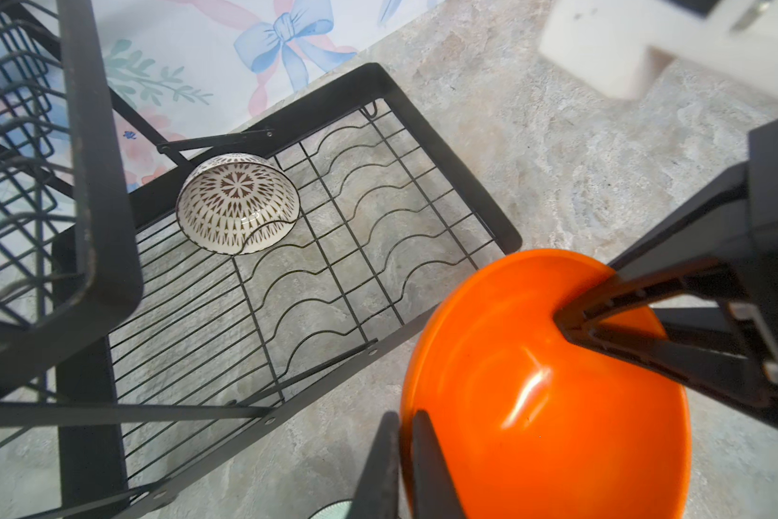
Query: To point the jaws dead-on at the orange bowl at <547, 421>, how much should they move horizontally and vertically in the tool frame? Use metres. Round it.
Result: 0.06 m to the right, 0.04 m down
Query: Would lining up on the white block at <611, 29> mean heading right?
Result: yes
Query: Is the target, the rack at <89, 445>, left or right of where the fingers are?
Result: left
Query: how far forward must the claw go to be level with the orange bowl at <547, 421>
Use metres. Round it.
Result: 0.03 m
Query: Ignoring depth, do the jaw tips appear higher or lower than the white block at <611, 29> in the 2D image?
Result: lower
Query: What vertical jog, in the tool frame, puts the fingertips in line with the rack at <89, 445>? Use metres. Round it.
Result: 0.18 m down
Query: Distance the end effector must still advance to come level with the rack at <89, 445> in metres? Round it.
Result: 0.11 m
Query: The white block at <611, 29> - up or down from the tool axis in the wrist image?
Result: up
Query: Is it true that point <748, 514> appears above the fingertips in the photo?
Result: no
